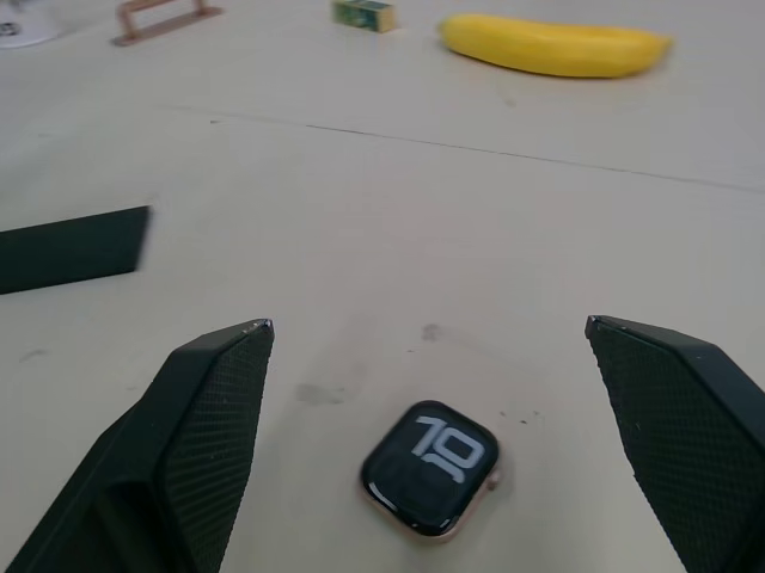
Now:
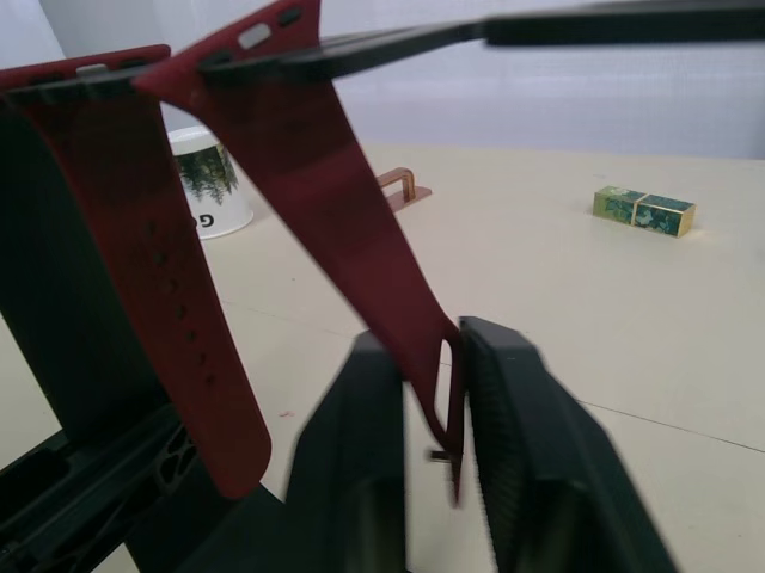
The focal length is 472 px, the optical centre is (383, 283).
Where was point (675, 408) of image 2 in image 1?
[294, 113]
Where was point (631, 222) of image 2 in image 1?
[353, 24]
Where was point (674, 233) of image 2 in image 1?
[378, 29]
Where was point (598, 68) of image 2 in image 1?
out of view
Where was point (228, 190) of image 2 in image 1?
[26, 1]
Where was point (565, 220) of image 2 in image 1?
[312, 26]
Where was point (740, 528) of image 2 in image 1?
[282, 151]
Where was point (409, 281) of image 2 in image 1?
out of view
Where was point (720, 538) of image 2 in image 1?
[267, 156]
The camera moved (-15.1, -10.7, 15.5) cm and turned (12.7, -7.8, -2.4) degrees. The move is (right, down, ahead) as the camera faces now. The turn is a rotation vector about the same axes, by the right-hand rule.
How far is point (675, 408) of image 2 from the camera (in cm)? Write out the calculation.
Match in image 1: (294, 113)
Lens distortion: small
Corrected for the turn = (294, 113) rotated by (-12.7, 7.8, 2.4) degrees = (367, 224)
Disparity in x = 367 - 675 = -308 px
Pixels from centre = 367 - 383 = -16 px
Depth = (focal length * move right - pixels from centre * move ahead) / disparity = (472 * (-15.1) - (-16) * 15.5) / (-308) = (-7127.2 - (-248)) / (-308) = -6879.2 / (-308) = 22.3 cm
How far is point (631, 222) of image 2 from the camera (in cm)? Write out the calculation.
Match in image 1: (353, 24)
Lens distortion: small
Corrected for the turn = (353, 24) rotated by (-12.7, 7.8, 2.4) degrees = (425, 147)
Disparity in x = 425 - 631 = -206 px
Pixels from centre = 425 - 383 = 42 px
Depth = (focal length * move right - pixels from centre * move ahead) / disparity = (472 * (-15.1) - 42 * 15.5) / (-206) = (-7127.2 - 651) / (-206) = -7778.2 / (-206) = 37.8 cm
